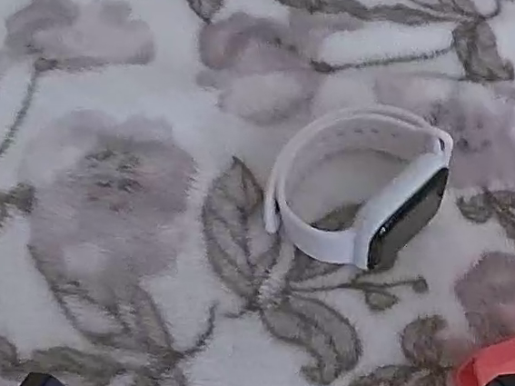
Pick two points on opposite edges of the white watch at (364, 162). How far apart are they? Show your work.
True size: about 5.7 cm
Endpoints: (326, 262), (386, 106)
Size in the image = sqrt((386 - 326)^2 + (262 - 106)^2) = 167 px
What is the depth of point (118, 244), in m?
0.184
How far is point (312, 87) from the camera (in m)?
0.200
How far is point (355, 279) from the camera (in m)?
0.184
